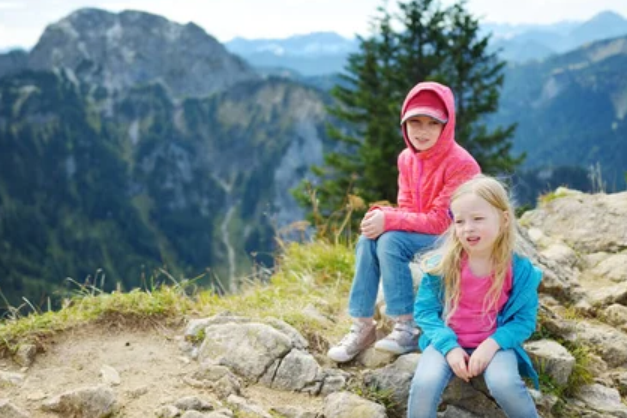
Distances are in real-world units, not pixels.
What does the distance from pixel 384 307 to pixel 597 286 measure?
11.6ft

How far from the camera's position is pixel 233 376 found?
5.04m

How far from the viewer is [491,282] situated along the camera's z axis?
4340 mm

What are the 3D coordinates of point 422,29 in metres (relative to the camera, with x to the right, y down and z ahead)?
(5.32, -8.79, 28.12)

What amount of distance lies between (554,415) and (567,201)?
576cm

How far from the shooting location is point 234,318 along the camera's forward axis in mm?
5899

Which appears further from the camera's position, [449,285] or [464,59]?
[464,59]

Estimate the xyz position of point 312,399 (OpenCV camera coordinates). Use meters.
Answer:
(-0.01, 1.70, 4.88)

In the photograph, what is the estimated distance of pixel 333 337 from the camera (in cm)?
577

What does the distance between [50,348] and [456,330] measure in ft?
12.7

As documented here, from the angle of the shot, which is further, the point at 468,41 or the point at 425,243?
the point at 468,41

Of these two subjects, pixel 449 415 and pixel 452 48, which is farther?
pixel 452 48

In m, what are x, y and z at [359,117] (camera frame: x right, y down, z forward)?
(2.18, -4.36, 27.15)

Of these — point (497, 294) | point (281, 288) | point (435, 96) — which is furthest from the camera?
point (281, 288)

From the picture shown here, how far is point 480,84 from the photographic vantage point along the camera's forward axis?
27166mm

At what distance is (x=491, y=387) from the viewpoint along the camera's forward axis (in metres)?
3.96

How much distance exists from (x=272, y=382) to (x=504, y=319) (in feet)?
7.04

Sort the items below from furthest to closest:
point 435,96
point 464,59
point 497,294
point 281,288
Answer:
point 464,59
point 281,288
point 435,96
point 497,294

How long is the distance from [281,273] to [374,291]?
286cm

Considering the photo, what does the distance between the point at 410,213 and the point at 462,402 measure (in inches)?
66.4

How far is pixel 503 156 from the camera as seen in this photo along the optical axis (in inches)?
1029

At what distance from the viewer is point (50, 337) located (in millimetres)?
5463

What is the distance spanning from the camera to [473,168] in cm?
521
